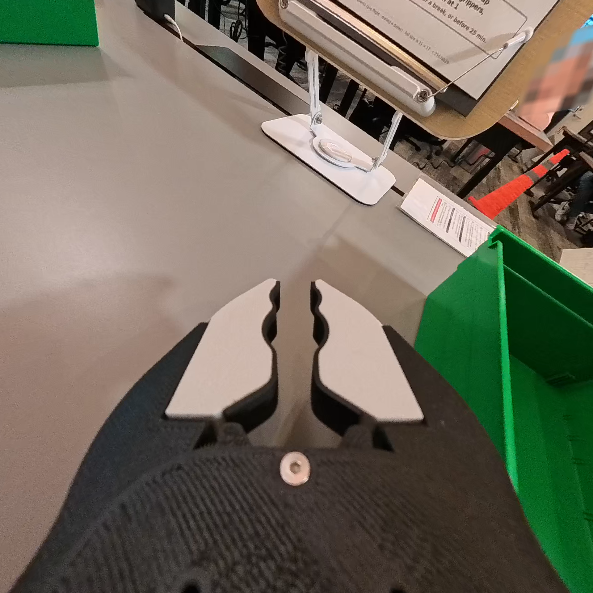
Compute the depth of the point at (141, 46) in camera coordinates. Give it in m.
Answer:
0.412
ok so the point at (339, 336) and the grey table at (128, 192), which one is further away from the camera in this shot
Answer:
grey table at (128, 192)
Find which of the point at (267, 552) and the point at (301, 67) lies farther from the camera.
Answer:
point at (301, 67)
